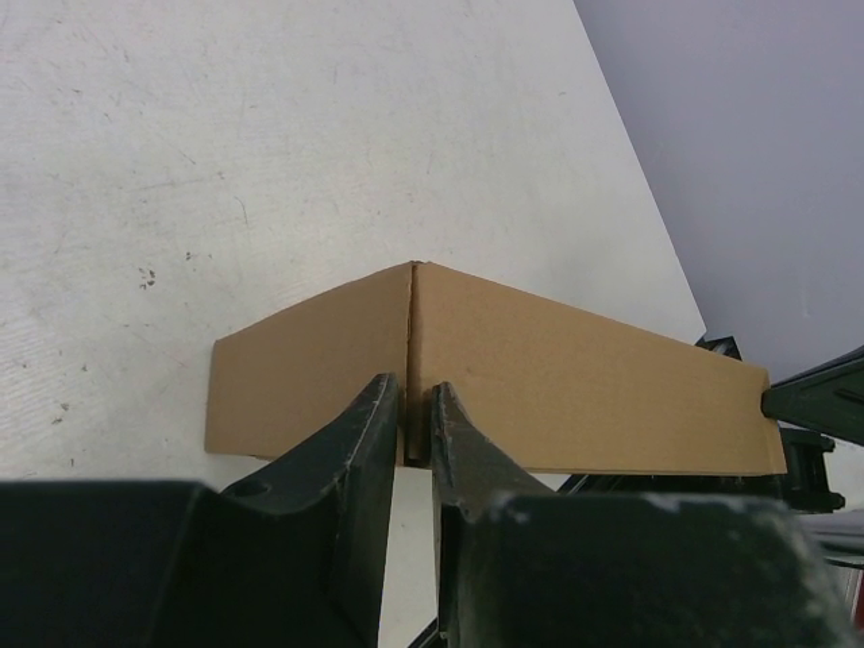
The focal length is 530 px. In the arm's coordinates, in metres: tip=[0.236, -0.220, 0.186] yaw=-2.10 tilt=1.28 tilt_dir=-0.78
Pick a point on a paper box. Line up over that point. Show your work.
Paper box: at (574, 390)
Where the gripper would land: (294, 419)
Offset right in the image ≈ 0.073 m
Offset up in the image ≈ 0.009 m
Image right, in the arm's axes = (cos(yaw), sin(yaw)) = (cos(-2.10), sin(-2.10)) = (-0.505, -0.863)
Image up, in the arm's axes = (-sin(yaw), cos(yaw)) = (0.863, -0.505)
Move = offset right × image right + offset up × image up = 0.073 × (-0.505, -0.863) + 0.009 × (0.863, -0.505) = (-0.029, -0.068) m
New position = tip + move = (0.236, -0.220) + (-0.029, -0.068) = (0.207, -0.288) m
Length of the move = √((-0.029)² + (-0.068)²) = 0.074 m
Lined up already (within 0.02 m)? 0.074 ≥ 0.02, so no
